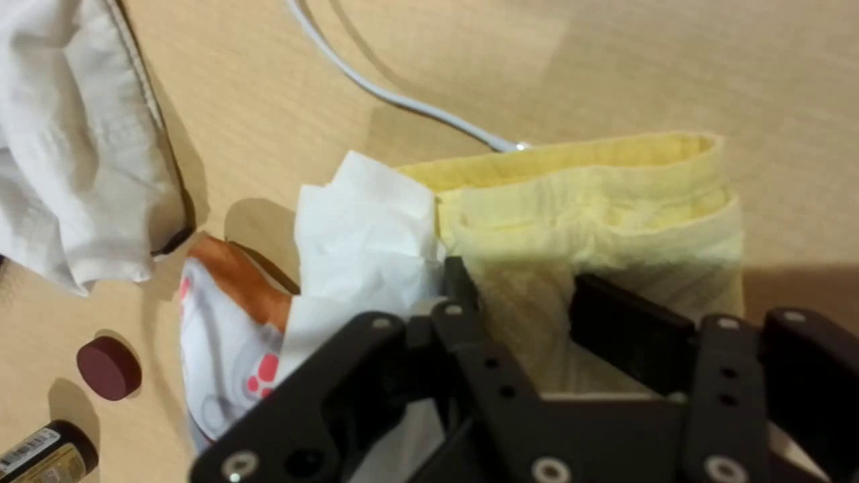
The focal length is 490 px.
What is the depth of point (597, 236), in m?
0.148
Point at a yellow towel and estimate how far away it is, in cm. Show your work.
Pixel: (615, 208)
Opposite edges: (476, 282), (741, 247)
Size in pixels = √((741 − 476)² + (282 − 247)²) = 267 px
Physical size ≈ 7.8 cm
Distance = focal length × physical size / size in pixels = 490 × 7.8 / 267 = 14.3 cm
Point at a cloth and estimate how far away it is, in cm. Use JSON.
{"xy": [90, 200], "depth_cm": 20.8}
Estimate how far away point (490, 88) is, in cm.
17.3
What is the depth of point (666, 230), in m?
0.142
